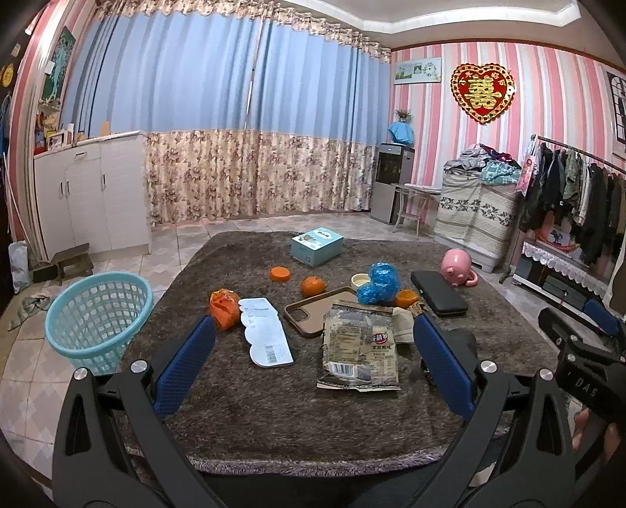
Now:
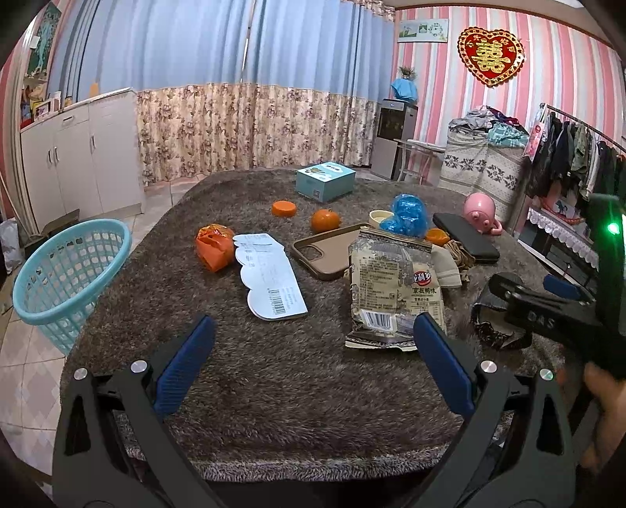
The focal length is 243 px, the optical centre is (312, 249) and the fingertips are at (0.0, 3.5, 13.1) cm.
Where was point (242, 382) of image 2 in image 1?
[245, 408]
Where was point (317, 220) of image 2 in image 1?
[306, 286]
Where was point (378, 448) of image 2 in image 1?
[336, 455]
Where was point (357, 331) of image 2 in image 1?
[326, 376]
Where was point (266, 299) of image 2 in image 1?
[263, 352]
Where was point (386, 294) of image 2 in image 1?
[350, 350]
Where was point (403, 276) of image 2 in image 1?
[364, 337]
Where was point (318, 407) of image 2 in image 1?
[295, 426]
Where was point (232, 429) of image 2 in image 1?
[237, 437]
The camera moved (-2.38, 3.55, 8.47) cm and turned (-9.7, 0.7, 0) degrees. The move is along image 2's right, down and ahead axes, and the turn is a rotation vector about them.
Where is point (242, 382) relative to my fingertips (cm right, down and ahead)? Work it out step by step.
Same point in image 1: (245, 408)
Lens distortion: too large to triangulate
Estimated depth ~ 15.3 cm
Right of the camera ~ -5.1 cm
Down from the camera ~ 9.7 cm
From the fingertips = (right, down, depth) - fingertips = (-5.1, 9.7, 15.3) - (0.0, 3.5, 13.1) = (-5.1, 6.2, 2.2) cm
Would the fingertips close on that exact spot? no
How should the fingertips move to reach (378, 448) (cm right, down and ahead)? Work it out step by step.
Same point in image 1: (336, 455)
Lens distortion: too large to triangulate
Estimated depth ~ 11.3 cm
Right of the camera ~ 4.3 cm
Down from the camera ~ 12.9 cm
From the fingertips = (right, down, depth) - fingertips = (4.3, 12.9, 11.3) - (0.0, 3.5, 13.1) = (4.3, 9.4, -1.8) cm
Would the fingertips close on that exact spot? no
